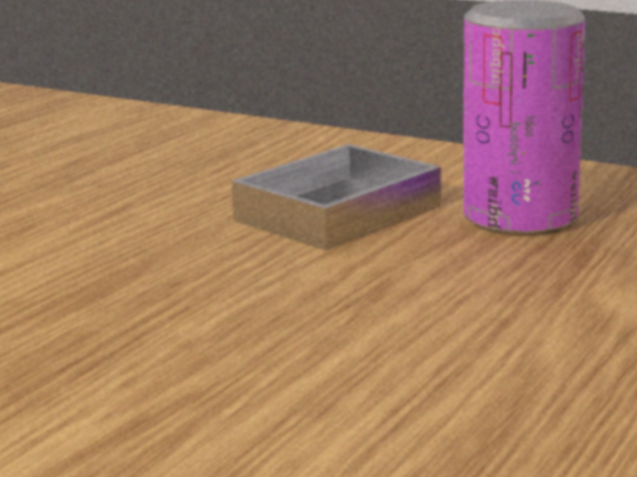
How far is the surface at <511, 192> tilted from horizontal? 90°
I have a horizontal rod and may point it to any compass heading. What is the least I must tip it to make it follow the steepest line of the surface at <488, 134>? 90°
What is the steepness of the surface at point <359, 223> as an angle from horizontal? 90°
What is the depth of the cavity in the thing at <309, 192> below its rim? 2 centimetres
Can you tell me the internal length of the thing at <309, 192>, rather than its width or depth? 9 centimetres
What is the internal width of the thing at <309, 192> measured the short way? 7 centimetres
